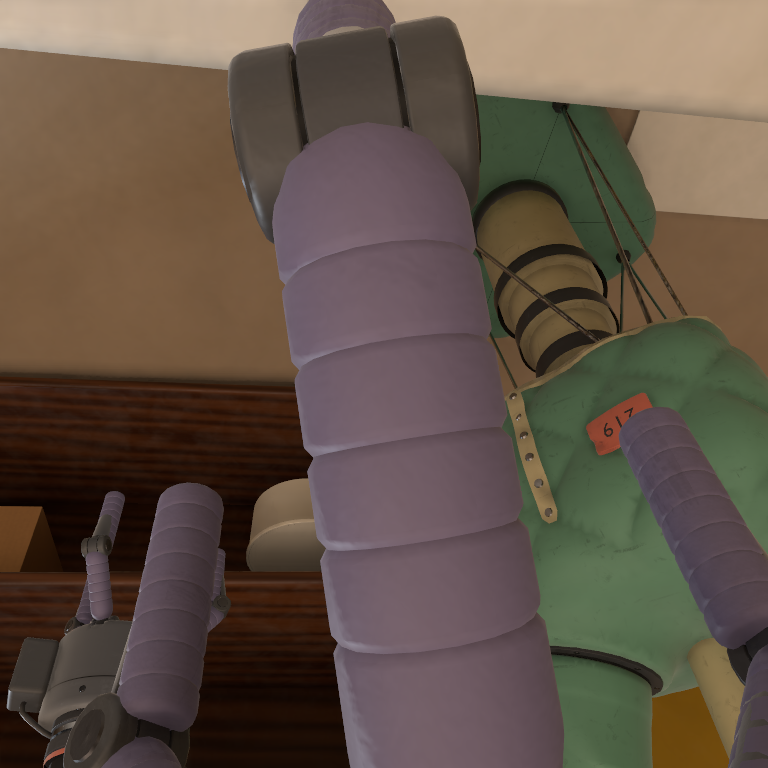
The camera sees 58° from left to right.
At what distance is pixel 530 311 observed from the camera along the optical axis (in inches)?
39.46

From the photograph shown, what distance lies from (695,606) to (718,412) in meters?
0.177

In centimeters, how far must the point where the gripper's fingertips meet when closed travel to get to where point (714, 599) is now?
6.8

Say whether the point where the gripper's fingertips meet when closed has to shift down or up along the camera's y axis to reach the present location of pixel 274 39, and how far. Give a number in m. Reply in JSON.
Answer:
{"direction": "up", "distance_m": 0.250}

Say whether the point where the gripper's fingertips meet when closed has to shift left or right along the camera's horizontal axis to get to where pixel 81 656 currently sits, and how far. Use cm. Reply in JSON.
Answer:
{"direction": "left", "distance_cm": 19.6}

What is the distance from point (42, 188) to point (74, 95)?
8.20 inches

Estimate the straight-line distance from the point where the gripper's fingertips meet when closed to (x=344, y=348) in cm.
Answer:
9.1

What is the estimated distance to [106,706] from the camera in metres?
0.116

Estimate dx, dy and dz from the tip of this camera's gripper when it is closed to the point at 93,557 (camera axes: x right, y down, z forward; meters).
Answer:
(-0.198, 0.121, 0.335)

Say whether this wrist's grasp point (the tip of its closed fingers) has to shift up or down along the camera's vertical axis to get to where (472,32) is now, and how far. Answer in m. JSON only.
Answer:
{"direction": "up", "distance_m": 0.259}

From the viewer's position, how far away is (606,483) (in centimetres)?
63.4

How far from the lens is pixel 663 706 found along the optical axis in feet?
6.514

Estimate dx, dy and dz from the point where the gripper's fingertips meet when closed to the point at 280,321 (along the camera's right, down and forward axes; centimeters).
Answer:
(-24.5, -14.1, 149.3)

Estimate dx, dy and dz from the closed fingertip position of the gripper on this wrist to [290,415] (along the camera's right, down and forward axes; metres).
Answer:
(-0.240, 0.084, 1.631)

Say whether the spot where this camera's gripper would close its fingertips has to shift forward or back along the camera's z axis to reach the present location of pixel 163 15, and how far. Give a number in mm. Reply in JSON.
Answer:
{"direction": "forward", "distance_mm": 365}

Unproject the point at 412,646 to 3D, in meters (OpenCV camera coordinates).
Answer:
(0.002, 0.015, 0.039)

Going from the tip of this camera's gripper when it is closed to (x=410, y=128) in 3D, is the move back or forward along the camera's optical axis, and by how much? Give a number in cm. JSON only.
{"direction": "back", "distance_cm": 8.7}

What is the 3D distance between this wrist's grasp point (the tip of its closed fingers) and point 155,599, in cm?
6.3

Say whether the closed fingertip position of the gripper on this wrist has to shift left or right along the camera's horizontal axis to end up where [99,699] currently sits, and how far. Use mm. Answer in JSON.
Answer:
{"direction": "left", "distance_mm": 51}

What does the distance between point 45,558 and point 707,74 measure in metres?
1.495
